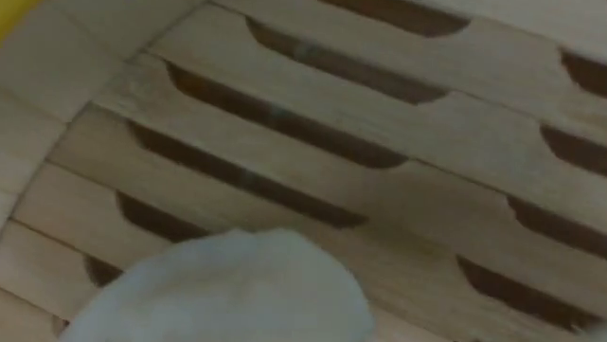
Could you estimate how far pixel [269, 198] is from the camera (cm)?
16.9 cm, roughly.
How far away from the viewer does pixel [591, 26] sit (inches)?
The depth is 6.3 in.
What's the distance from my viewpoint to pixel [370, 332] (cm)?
It's 15.8 cm away.
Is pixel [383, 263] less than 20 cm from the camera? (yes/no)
yes
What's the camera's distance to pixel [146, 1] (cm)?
Close to 16.8 cm.
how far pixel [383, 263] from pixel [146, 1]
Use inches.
Around 2.7 in.
